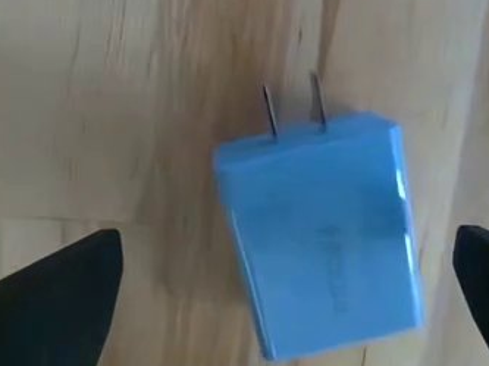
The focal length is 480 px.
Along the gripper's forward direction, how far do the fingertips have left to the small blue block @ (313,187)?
Approximately 5 millimetres.

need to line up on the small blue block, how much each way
That's 3 millimetres right and 12 millimetres up.

